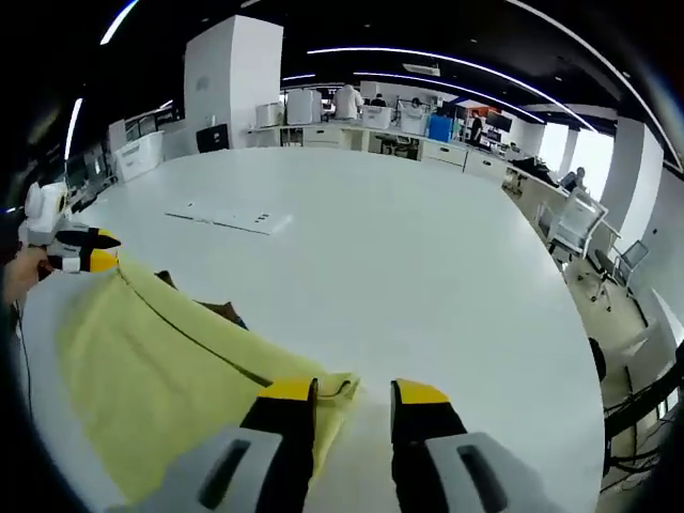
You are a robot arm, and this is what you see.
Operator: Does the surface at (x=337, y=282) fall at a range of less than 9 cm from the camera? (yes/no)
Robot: No
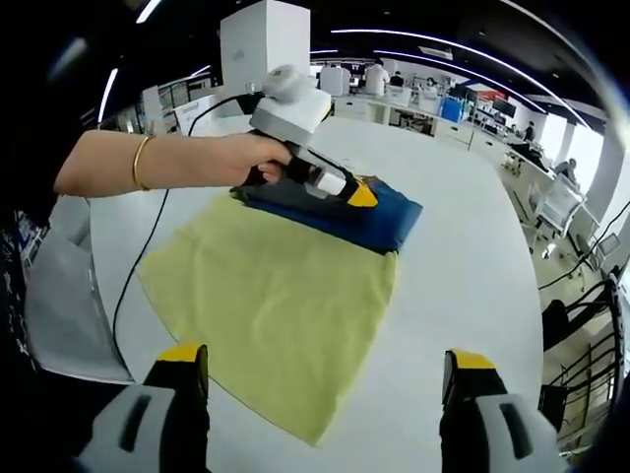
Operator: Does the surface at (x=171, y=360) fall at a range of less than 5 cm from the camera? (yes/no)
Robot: No
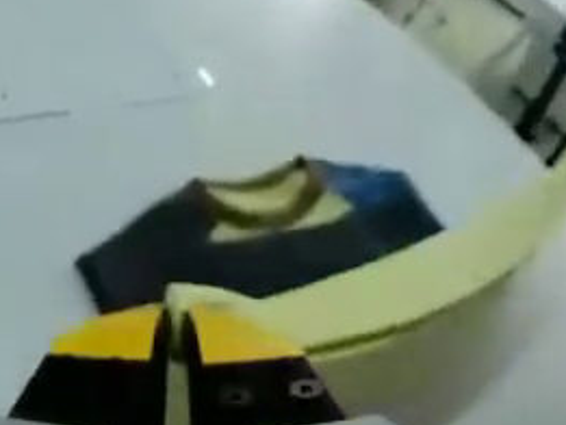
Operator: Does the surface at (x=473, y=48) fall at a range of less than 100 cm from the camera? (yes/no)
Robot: No
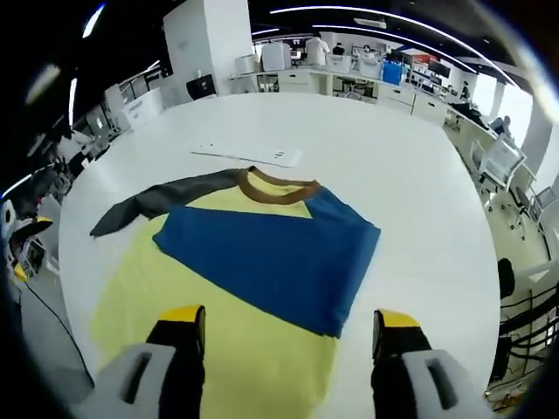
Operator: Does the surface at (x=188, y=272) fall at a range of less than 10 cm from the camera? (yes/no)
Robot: No
